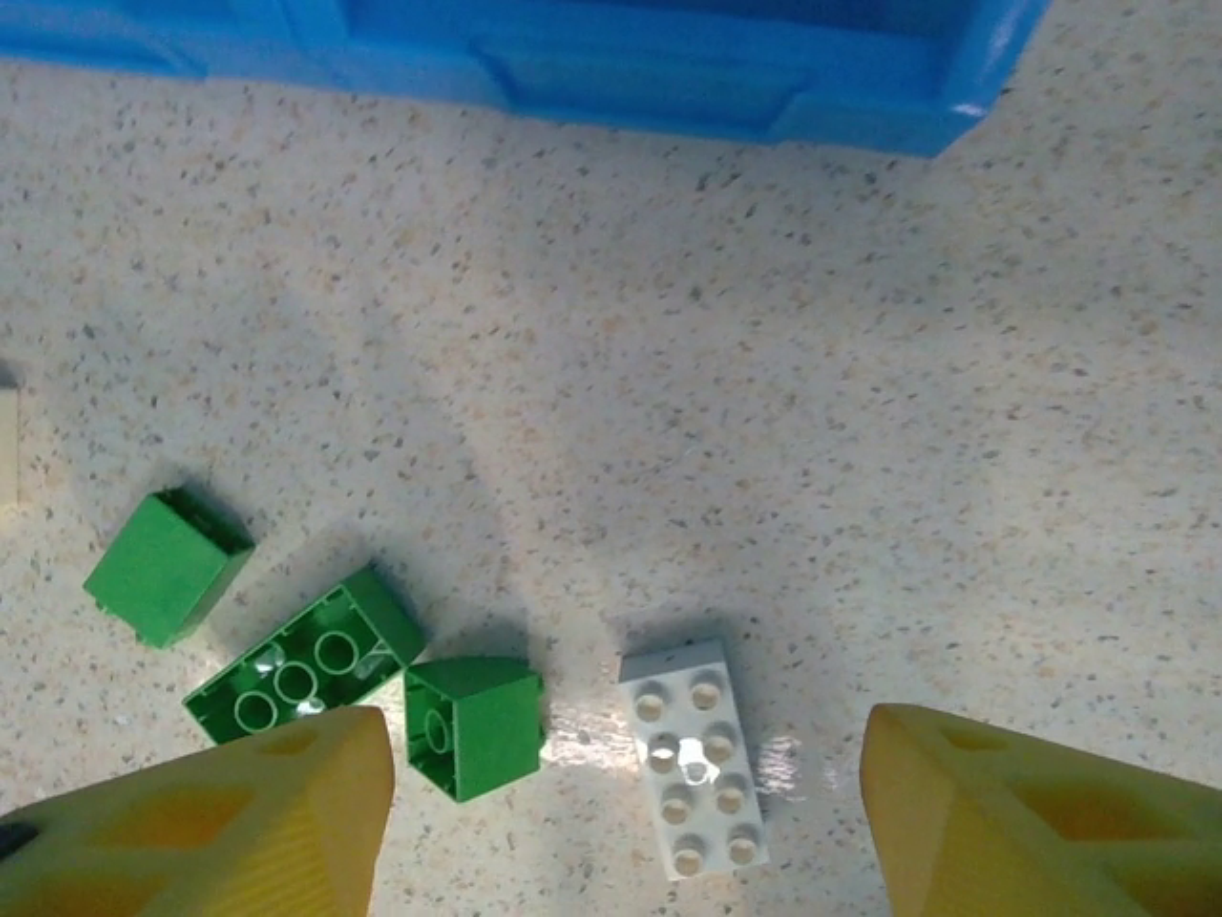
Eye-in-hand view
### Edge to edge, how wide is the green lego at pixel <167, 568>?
3.4 centimetres

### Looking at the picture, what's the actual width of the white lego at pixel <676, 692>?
3.0 centimetres

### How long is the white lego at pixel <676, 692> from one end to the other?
6.6 centimetres

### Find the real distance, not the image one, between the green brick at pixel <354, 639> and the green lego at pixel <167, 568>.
6.2 centimetres

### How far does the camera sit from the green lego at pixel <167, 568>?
22.3 centimetres

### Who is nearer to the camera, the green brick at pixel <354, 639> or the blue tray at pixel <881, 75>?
the blue tray

